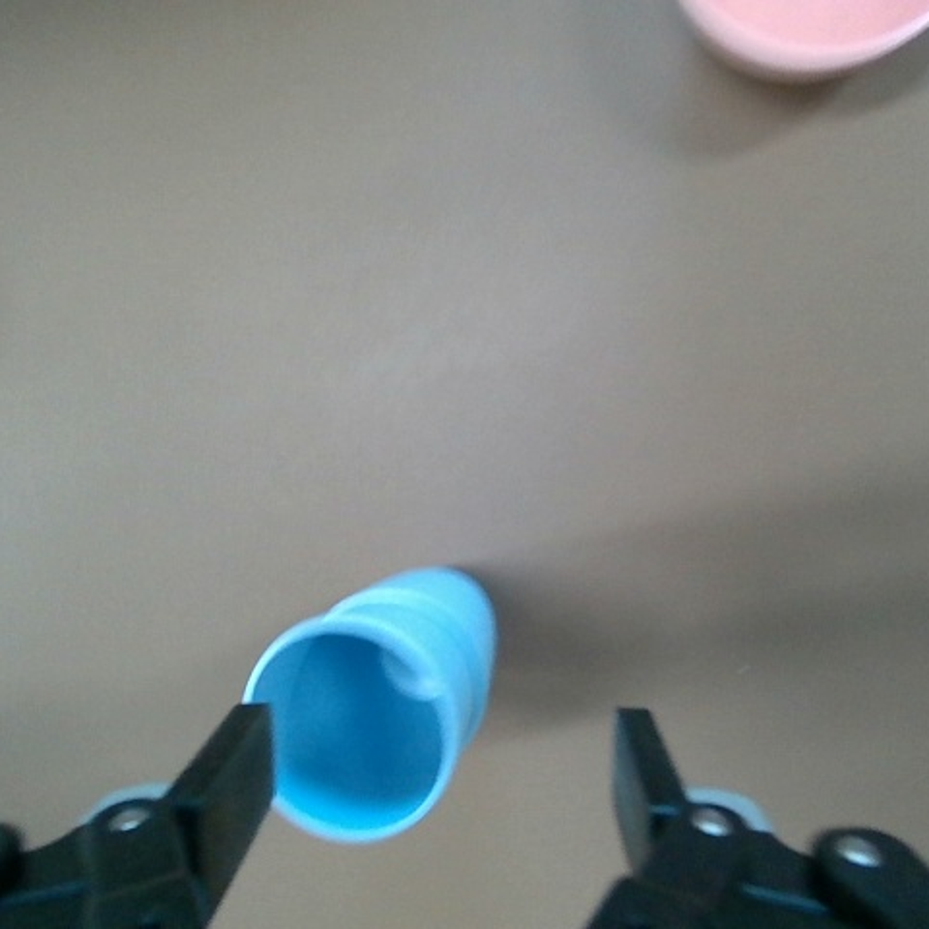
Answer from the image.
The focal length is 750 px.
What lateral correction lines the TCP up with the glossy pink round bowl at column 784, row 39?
13.8 centimetres right.
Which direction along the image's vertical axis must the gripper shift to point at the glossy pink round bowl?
Up.
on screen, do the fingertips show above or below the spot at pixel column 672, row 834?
Above.
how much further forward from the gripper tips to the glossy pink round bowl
18.9 centimetres.
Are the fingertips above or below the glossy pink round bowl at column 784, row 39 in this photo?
Below.
